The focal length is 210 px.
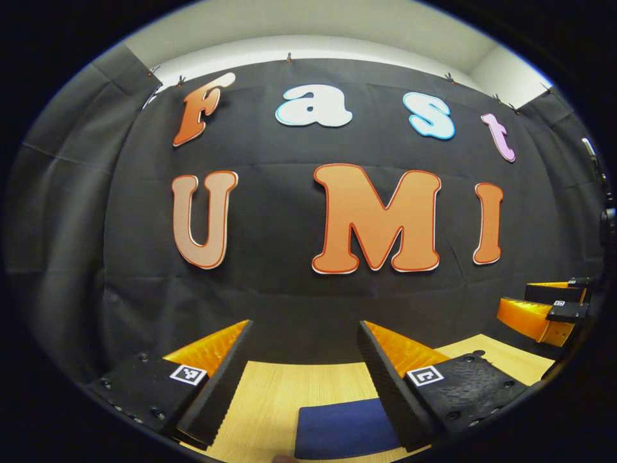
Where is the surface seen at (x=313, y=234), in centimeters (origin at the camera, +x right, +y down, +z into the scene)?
(1.3, 0.9, 55.0)

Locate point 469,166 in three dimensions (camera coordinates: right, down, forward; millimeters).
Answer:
(596, -277, 555)

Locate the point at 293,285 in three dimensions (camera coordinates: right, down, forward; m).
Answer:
(-0.042, 0.170, 0.556)

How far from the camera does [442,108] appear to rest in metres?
0.55

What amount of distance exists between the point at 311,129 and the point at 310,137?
3.3cm

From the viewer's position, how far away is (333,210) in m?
0.54

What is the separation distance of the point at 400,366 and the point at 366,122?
2.217ft

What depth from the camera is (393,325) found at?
0.56 meters

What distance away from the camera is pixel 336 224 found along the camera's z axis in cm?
54.5

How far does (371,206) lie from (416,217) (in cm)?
14.4

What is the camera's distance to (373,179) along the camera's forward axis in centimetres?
54.6

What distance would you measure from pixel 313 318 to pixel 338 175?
472 mm

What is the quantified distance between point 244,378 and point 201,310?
0.986 feet

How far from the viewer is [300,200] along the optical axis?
54.7 centimetres

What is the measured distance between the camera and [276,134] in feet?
1.81

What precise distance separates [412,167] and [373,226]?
0.25 m

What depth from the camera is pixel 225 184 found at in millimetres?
547

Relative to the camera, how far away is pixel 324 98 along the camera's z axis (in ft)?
1.80
